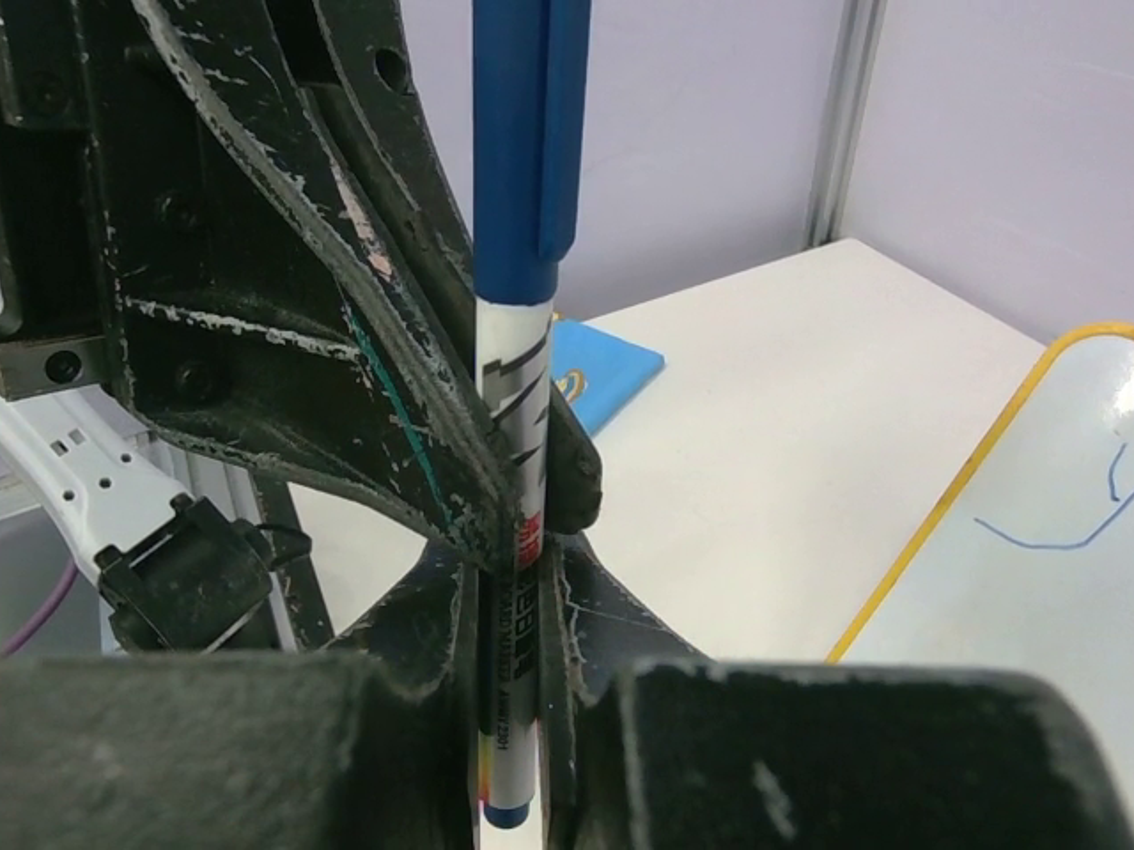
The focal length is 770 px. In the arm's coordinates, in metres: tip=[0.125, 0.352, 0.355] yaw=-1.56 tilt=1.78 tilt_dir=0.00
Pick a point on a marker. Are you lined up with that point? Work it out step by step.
Marker: pixel (544, 172)
Spot straight below the gripper: (514, 513)
Error right in the picture ≈ 0.010 m
Error up in the picture ≈ -0.020 m (as if seen from straight overhead; perspective puts the point's pixel above the landing spot)
Picture right, in the arm's axes = (cos(yaw), sin(yaw)) = (cos(-1.56), sin(-1.56)) = (0.011, -1.000)
Picture up, in the arm's axes = (-sin(yaw), cos(yaw)) = (1.000, 0.011)
Move = error right × picture right + error up × picture up = 0.010 × (0.011, -1.000) + (-0.020) × (1.000, 0.011) = (-0.020, -0.010) m
New position = tip + move = (0.125, 0.352) + (-0.020, -0.010) = (0.105, 0.342) m
Distance to move = √((-0.020)² + (-0.010)²) = 0.022 m
Lined up (within 0.02 m)? 0.022 ≥ 0.02, so no
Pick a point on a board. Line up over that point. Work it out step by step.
Board: pixel (1081, 574)
Spot straight below the gripper: (514, 513)
Error right in the picture ≈ 0.239 m
Error up in the picture ≈ 0.119 m (as if seen from straight overhead; perspective puts the point's pixel below the landing spot)
Picture right, in the arm's axes = (cos(yaw), sin(yaw)) = (cos(-1.56), sin(-1.56)) = (0.011, -1.000)
Picture up, in the arm's axes = (-sin(yaw), cos(yaw)) = (1.000, 0.011)
Move = error right × picture right + error up × picture up = 0.239 × (0.011, -1.000) + 0.119 × (1.000, 0.011) = (0.122, -0.238) m
New position = tip + move = (0.125, 0.352) + (0.122, -0.238) = (0.247, 0.114) m
Distance to move = √(0.122² + (-0.238)²) = 0.267 m
Already lined up (within 0.02 m)? 0.267 ≥ 0.02, so no
